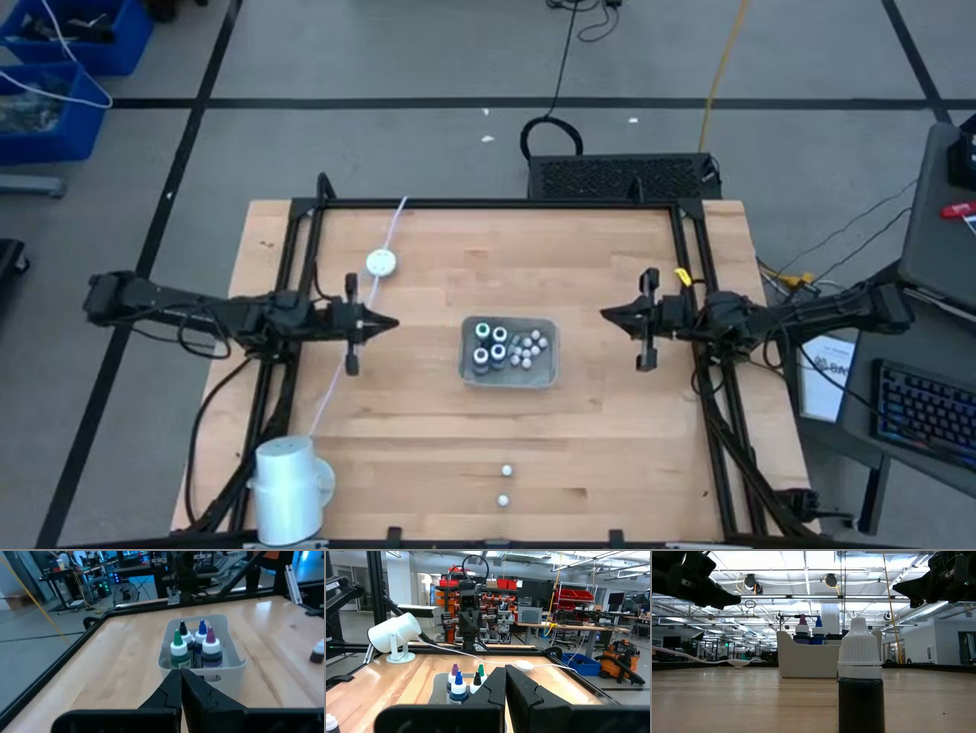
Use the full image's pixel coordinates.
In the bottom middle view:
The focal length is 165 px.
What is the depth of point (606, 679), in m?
2.37
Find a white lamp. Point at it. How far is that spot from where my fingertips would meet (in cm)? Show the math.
Where the fingertips would meet: at (504, 670), depth ≈ 10.9 cm
White lamp: at (394, 635), depth ≈ 57.3 cm
Ahead = object depth − fingertip depth = 57.3 − 10.9 = 46.4 cm
Right of the fingertips ≈ -34.0 cm
Down from the fingertips ≈ -4.6 cm
Straight-line distance = √(ahead² + right² + down²) = √(46.4² + (-34.0)² + (-4.6)²) = 57.7 cm
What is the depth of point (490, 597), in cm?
216.3
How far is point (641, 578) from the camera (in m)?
4.66
